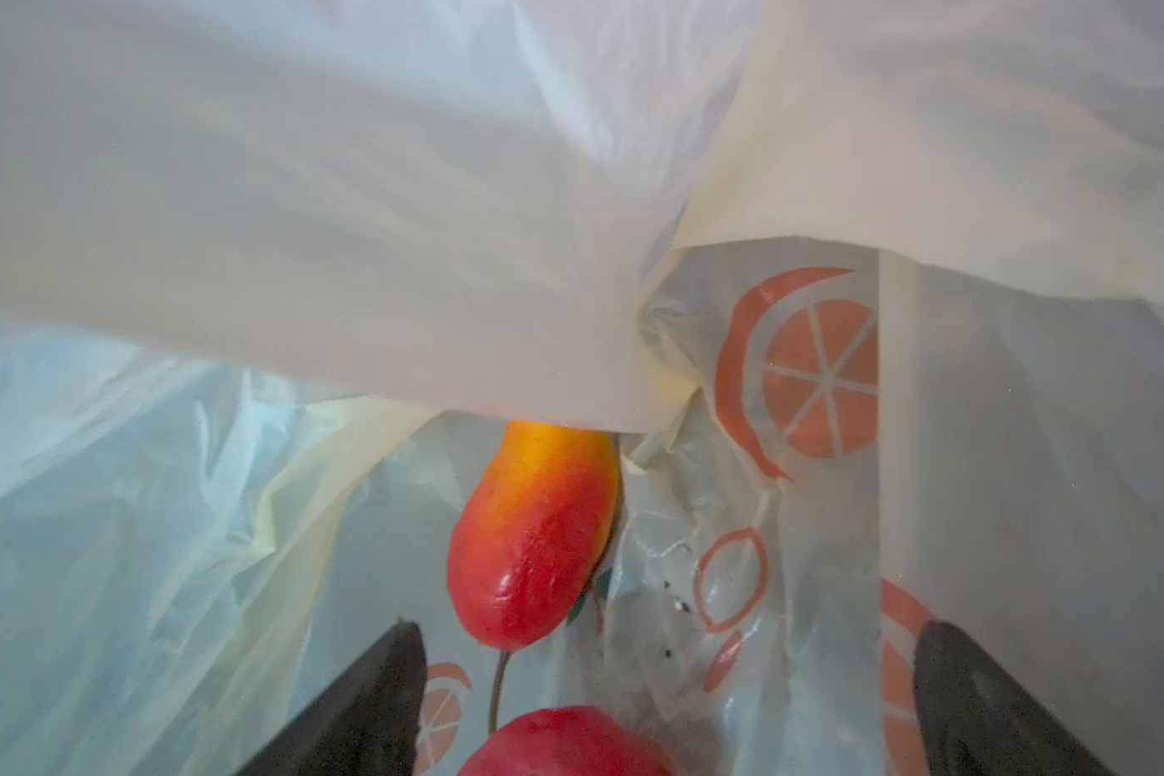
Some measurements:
teleop here, will the red-yellow fruit near x=532, y=530 fit between the pads at 2 cm open? Write 1 for yes and 0 for no.
0
Depth estimate for the red fruit near x=560, y=763, please. Answer in centimetres.
~15.0 cm
What distance separates the red-yellow fruit near x=532, y=530 from the camera, in centimetres?
~18.9 cm
